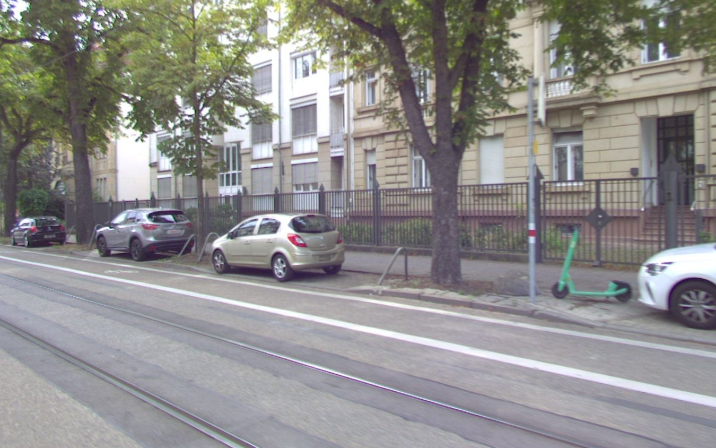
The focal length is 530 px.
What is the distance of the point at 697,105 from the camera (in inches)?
607

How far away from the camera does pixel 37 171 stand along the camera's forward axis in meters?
43.5

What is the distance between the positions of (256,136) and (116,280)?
836 inches

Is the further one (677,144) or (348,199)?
(348,199)

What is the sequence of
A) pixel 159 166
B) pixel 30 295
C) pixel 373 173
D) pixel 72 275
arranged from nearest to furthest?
1. pixel 30 295
2. pixel 72 275
3. pixel 373 173
4. pixel 159 166

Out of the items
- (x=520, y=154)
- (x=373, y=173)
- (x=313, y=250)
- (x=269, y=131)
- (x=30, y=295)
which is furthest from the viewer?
(x=269, y=131)

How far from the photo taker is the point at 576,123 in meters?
17.9

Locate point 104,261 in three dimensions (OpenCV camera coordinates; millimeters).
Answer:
(-8476, 1217, 17814)

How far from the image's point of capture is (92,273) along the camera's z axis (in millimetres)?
13277

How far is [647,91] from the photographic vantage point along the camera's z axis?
1613 centimetres

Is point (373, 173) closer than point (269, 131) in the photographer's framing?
Yes

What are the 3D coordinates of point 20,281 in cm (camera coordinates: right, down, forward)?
(-747, 122, 1185)

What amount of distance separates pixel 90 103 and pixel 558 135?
1976 centimetres

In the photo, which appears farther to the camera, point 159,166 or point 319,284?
point 159,166

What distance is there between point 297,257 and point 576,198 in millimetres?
11052

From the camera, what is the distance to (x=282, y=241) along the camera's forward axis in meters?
11.6

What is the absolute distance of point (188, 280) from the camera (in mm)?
12009

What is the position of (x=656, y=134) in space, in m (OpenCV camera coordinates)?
(10.15, -2.96, 17.83)

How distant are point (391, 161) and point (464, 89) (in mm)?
13531

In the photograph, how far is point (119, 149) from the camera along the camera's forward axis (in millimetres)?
45965

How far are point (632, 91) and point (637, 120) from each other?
2.97 ft

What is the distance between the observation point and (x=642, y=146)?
54.7 ft

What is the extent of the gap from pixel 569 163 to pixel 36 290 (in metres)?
17.5
